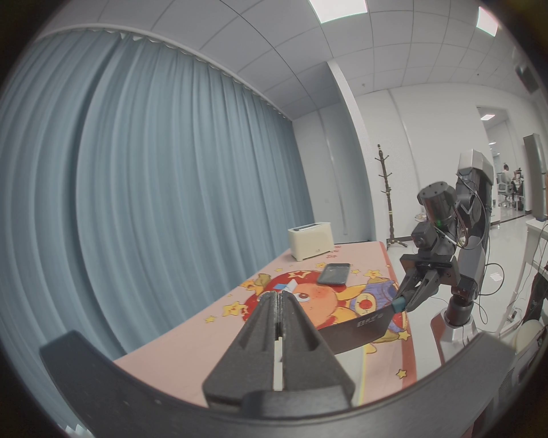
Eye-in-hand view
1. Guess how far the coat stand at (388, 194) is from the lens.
About 2.1 meters.
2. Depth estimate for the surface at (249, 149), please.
About 1.6 meters.
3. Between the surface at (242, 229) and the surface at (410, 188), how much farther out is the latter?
About 0.6 meters.
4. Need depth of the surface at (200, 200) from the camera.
About 1.0 meters.
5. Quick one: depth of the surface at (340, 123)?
About 2.5 meters.
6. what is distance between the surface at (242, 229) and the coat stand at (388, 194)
About 2.4 meters.
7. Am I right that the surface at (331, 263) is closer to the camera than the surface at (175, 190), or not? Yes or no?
Yes.
